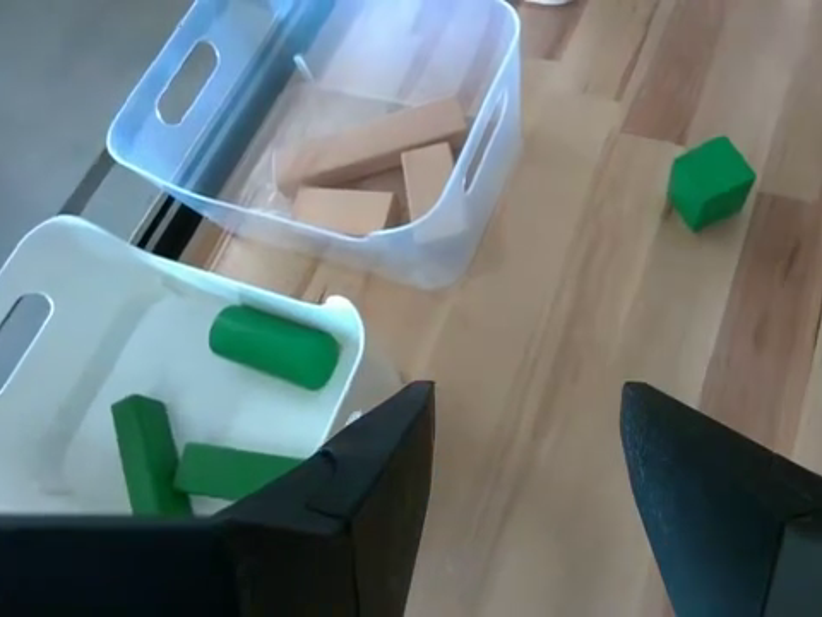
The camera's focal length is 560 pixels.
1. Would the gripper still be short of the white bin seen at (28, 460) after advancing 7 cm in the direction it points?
yes
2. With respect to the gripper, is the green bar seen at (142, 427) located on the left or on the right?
left
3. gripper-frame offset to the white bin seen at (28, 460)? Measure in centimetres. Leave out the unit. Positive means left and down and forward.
[25.6, 11.9, 15.2]
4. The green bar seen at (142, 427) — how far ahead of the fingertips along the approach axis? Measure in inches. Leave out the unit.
5.9
